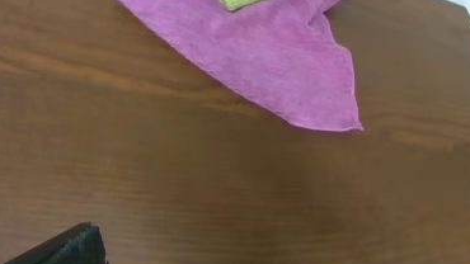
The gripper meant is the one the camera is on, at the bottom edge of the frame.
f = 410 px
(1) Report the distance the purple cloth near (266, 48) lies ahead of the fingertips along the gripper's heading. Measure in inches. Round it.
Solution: 15 inches
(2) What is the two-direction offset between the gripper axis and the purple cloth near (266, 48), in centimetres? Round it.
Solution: 4 centimetres to the left, 7 centimetres down
